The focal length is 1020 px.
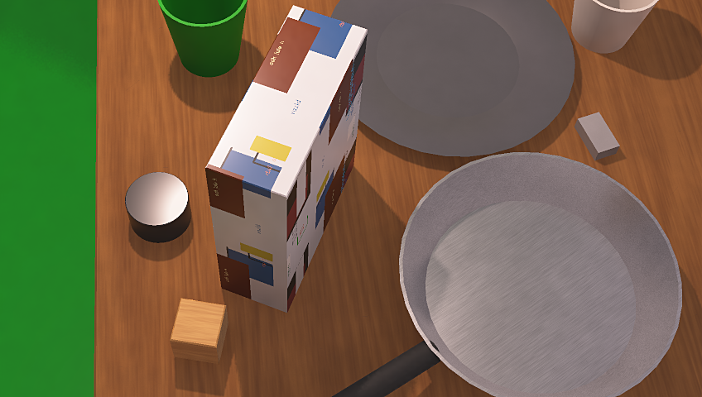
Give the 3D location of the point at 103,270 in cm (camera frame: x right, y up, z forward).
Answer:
(-21.6, -6.2, 88.9)

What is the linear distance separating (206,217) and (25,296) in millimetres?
865

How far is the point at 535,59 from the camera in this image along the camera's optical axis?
1020mm

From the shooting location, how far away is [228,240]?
79.9 cm

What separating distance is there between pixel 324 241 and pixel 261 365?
130 mm

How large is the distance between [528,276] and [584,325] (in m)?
0.06

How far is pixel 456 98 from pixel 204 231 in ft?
0.92

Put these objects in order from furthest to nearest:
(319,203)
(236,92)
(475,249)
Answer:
(236,92) → (475,249) → (319,203)

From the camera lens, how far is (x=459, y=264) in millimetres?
905

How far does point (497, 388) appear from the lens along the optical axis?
2.727ft

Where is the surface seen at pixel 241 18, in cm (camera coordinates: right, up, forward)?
(-10.1, 16.6, 94.0)

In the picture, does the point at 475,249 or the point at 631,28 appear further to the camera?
the point at 631,28

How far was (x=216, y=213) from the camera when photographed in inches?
30.21

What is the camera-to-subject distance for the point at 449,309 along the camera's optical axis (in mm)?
883

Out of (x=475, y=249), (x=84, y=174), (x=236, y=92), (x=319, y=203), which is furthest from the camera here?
(x=84, y=174)

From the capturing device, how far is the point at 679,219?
94.5 cm

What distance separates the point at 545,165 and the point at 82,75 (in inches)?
47.45

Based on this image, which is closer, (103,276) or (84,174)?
(103,276)

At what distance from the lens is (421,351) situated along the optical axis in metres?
0.82

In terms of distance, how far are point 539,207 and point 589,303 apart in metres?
0.10

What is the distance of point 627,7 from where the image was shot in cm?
104.5

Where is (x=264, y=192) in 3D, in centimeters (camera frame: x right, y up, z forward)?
(-6.0, 0.4, 71.1)

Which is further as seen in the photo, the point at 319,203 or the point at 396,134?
the point at 396,134
